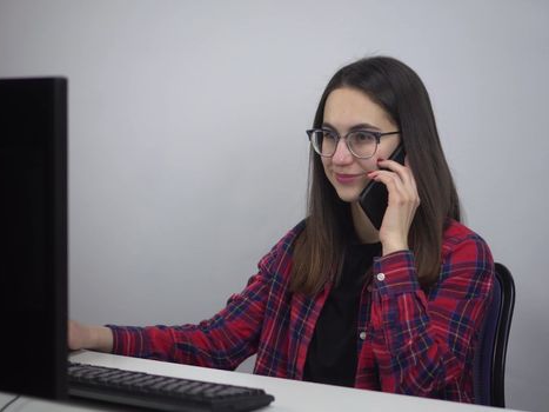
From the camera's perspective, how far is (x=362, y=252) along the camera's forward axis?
1740 mm

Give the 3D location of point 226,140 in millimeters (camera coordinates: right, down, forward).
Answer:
(-161, -219, 2459)

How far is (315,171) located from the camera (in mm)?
1818

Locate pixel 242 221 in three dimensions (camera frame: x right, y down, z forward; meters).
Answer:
(-0.11, 0.05, 2.46)

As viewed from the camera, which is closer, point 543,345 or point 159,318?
point 543,345

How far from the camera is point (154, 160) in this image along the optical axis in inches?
102

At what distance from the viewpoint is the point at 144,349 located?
1.55 m

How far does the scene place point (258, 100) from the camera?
2405mm

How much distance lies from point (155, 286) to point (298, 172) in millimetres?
691

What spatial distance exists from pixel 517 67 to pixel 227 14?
97 cm

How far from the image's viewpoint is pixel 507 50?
2049 mm

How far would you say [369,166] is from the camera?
5.43 ft

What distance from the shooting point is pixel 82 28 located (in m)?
2.73

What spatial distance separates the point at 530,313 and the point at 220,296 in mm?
1022

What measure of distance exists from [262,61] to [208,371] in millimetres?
1334

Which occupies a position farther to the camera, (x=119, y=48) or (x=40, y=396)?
(x=119, y=48)

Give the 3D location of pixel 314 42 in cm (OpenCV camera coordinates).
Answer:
(13, -52, 232)

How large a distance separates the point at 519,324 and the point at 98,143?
1592mm

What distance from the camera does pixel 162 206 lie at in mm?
2594

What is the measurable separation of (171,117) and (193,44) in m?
0.26

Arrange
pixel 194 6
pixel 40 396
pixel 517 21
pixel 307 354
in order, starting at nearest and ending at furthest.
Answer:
pixel 40 396
pixel 307 354
pixel 517 21
pixel 194 6

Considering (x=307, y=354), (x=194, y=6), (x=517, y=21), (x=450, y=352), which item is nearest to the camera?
(x=450, y=352)
